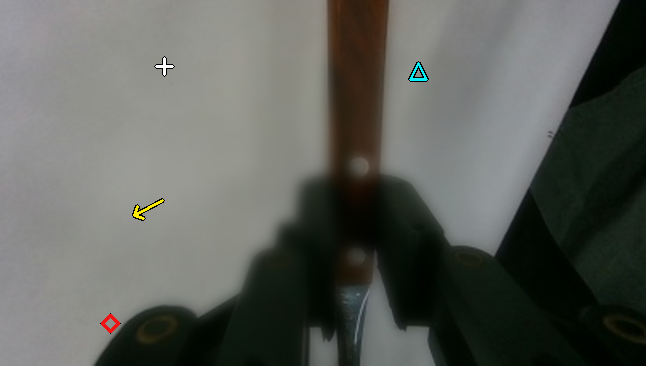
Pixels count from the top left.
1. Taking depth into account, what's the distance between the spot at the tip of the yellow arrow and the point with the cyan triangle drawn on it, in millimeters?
119
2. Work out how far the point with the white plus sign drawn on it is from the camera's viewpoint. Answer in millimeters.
122
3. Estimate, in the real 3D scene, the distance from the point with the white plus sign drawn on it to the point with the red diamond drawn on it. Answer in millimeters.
95
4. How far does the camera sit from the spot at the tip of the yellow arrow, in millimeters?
125
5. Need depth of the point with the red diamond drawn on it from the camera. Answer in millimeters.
127
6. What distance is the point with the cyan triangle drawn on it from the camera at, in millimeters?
134
